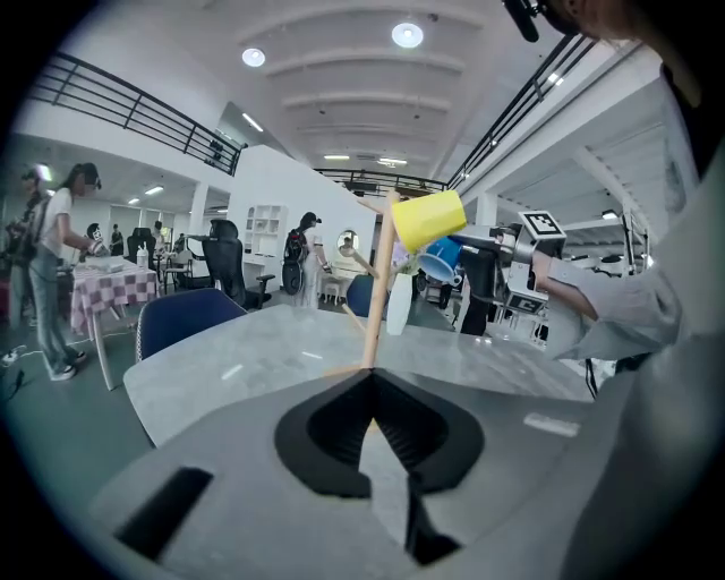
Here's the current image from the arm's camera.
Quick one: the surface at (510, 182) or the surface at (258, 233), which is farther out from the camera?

surface at (258, 233)

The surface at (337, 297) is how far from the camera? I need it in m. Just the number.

3.4

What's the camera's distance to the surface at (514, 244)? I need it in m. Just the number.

0.2

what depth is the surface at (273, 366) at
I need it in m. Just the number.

0.3

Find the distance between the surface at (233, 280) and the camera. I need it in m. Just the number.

1.3

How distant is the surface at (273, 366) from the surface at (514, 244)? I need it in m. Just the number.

0.5

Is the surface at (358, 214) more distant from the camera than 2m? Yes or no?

yes

